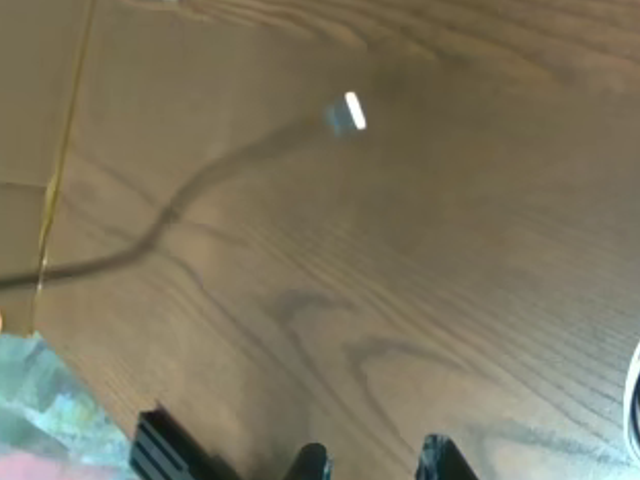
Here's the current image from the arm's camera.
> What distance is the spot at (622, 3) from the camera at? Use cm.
35.1
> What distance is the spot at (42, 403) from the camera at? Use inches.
39.8
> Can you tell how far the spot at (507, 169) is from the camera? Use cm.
39.7
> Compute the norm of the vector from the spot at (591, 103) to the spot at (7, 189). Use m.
0.754
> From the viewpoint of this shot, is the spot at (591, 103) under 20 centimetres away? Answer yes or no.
No
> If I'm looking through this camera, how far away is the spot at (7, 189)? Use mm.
878
